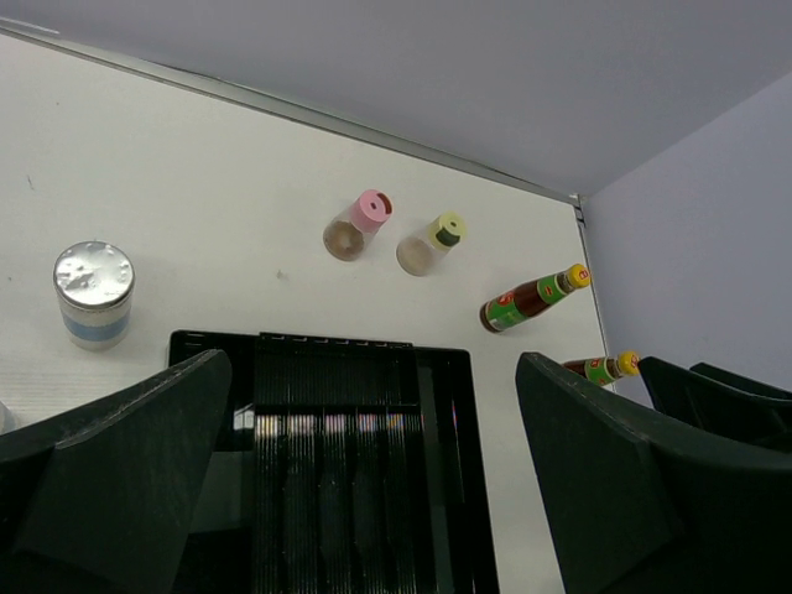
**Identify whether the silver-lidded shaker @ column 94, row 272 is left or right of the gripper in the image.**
left

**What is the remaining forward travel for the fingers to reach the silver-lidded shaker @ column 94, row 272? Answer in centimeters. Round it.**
about 19 centimeters

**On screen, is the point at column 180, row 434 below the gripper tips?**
yes

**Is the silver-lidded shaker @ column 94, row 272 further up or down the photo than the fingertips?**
up

